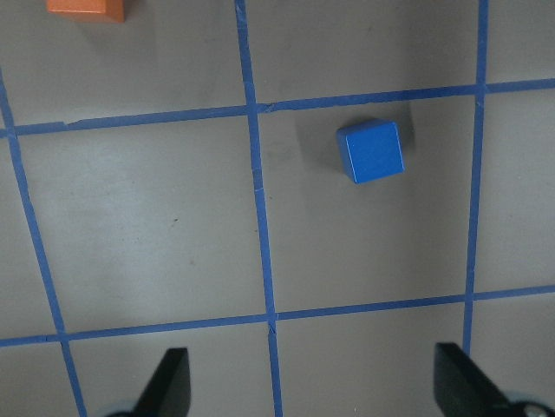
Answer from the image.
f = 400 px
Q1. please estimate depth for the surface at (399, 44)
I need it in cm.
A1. 40.2 cm

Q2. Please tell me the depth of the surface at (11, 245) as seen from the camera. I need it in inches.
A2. 17.3 in

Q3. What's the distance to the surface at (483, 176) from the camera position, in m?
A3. 0.443 m

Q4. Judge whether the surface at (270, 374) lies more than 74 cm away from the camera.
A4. no

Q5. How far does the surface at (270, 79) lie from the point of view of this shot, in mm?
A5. 406 mm

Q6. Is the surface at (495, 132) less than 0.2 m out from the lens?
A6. no

